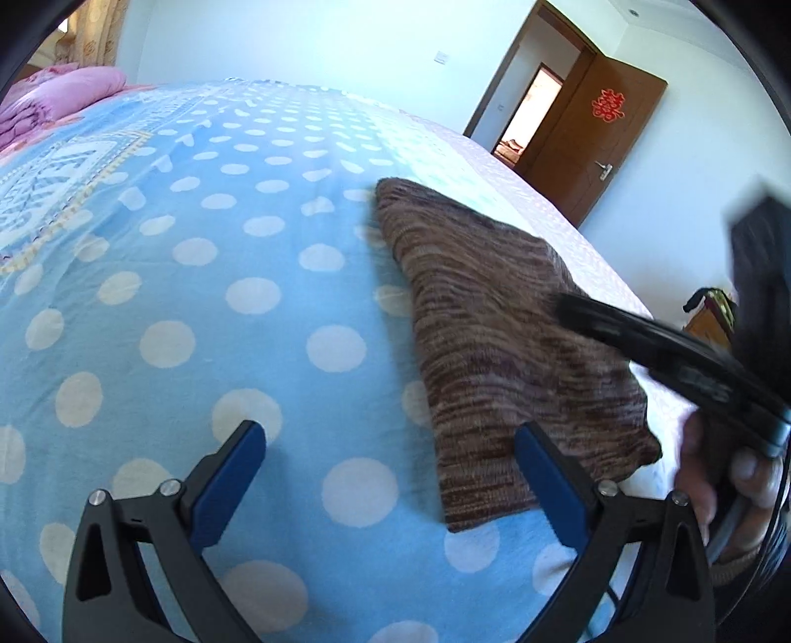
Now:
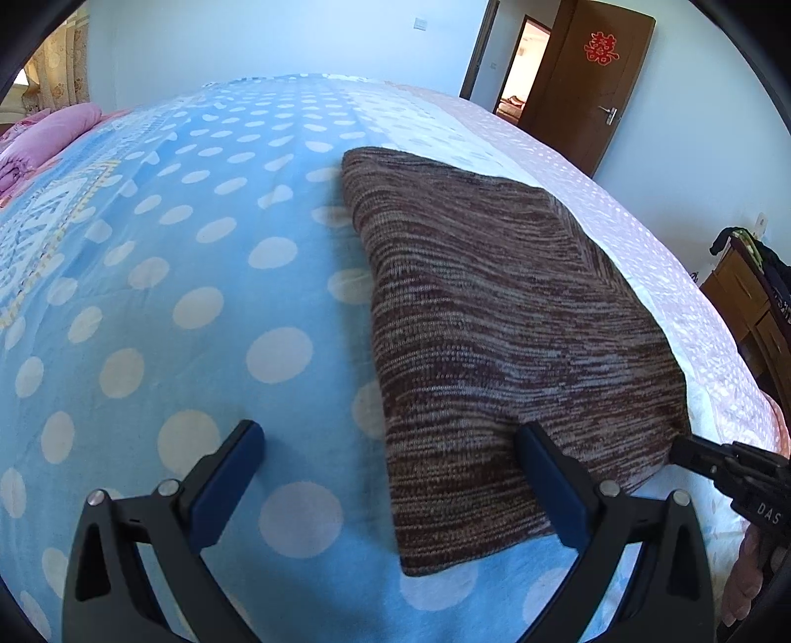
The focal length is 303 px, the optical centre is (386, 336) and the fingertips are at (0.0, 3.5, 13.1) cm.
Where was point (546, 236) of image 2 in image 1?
[542, 279]
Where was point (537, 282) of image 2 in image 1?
[533, 315]
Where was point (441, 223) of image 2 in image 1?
[465, 259]
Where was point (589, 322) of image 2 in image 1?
[571, 349]
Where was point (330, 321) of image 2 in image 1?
[380, 327]
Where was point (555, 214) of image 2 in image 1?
[551, 262]
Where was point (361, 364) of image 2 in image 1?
[407, 366]
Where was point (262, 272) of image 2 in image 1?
[313, 274]
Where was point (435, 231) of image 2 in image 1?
[462, 265]
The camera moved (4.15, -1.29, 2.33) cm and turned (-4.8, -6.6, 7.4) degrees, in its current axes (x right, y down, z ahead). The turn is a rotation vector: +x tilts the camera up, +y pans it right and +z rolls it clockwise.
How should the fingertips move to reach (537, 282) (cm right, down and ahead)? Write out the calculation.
In image 1: (533, 315)
Lens distortion: too large to triangulate
Estimated depth ≈ 15.0 cm
Right of the camera ≈ 8.3 cm
Down from the camera ≈ -3.0 cm
From the fingertips = (right, down, depth) − fingertips = (8.3, -3.0, 15.0) − (0.0, 3.5, 13.1) = (8.3, -6.5, 1.9) cm
Between the fingers? no
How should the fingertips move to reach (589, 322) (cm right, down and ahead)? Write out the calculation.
In image 1: (571, 349)
Lens distortion: too large to triangulate
Estimated depth ≈ 14.3 cm
Right of the camera ≈ 11.4 cm
Down from the camera ≈ -0.8 cm
From the fingertips = (right, down, depth) − fingertips = (11.4, -0.8, 14.3) − (0.0, 3.5, 13.1) = (11.4, -4.3, 1.2) cm
Between the fingers? no
